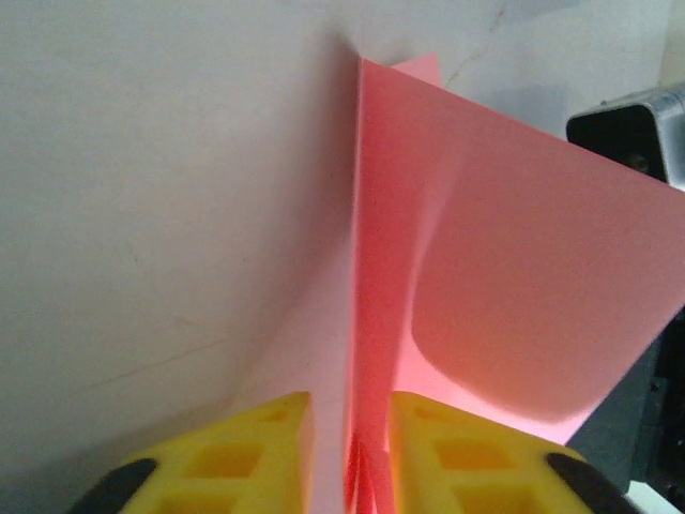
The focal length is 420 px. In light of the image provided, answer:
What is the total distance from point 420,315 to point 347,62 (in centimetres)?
6.7

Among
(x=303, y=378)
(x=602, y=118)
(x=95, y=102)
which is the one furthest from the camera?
(x=602, y=118)

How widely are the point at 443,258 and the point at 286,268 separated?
44 mm

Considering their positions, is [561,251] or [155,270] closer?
[155,270]

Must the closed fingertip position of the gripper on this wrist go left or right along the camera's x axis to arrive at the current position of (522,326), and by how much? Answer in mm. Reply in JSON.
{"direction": "right", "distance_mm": 44}

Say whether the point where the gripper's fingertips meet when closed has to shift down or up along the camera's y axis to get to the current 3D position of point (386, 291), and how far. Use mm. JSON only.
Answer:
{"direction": "up", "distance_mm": 25}

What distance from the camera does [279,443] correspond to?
0.224 ft

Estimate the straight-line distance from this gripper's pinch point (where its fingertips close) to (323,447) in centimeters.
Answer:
3.0

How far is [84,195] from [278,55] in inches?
1.81

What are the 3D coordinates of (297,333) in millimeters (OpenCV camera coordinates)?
(-11, 18, 101)

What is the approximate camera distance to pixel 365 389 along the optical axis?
4.74 inches

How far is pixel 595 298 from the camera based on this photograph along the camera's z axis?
0.10 meters

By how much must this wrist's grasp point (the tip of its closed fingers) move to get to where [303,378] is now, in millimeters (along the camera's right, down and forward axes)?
(-11, -4, 12)

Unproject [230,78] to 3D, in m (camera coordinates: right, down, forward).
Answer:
(-0.021, -0.033, 0.077)

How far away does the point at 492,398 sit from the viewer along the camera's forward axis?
0.368ft

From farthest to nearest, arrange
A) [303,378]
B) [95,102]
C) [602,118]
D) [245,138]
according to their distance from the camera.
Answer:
1. [602,118]
2. [303,378]
3. [245,138]
4. [95,102]

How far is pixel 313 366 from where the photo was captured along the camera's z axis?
0.11 m

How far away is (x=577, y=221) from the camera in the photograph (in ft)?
0.32

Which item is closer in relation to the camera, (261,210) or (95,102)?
(95,102)

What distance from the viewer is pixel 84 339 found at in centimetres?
6.5

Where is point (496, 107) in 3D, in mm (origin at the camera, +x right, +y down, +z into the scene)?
(62, -60, 169)

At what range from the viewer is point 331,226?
0.10 metres

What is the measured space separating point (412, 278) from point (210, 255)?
2.28 inches

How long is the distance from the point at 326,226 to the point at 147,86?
5.0 cm

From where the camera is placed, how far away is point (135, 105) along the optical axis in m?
0.07

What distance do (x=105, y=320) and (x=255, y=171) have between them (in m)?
0.04
